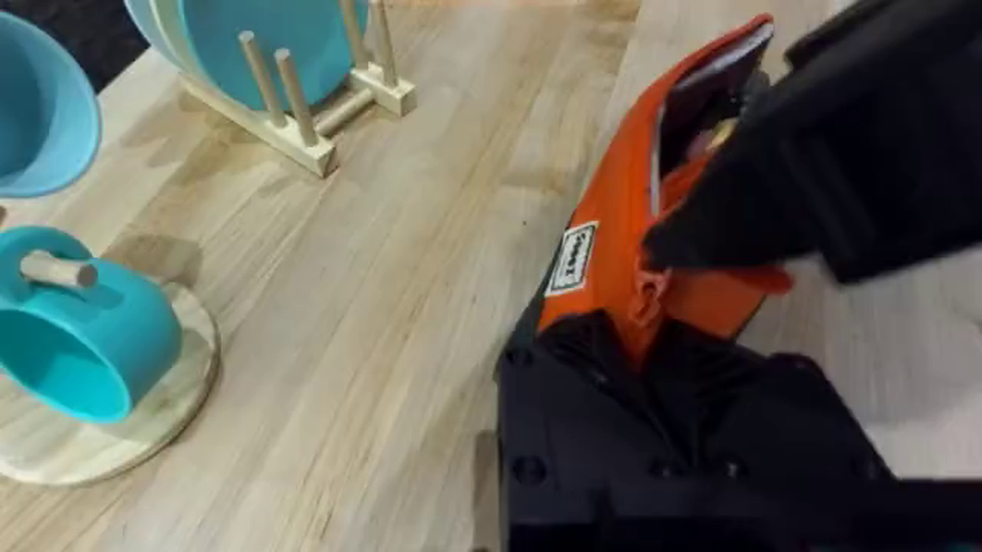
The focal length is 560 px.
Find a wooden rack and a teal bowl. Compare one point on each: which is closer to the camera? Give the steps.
Wooden rack: at (296, 95), depth: about 28.9 cm
Teal bowl: at (31, 106), depth: about 19.5 cm
Depths: 19.5 < 28.9
Closer: teal bowl
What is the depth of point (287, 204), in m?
0.315
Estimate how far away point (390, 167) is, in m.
0.331
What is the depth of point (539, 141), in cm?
34.5
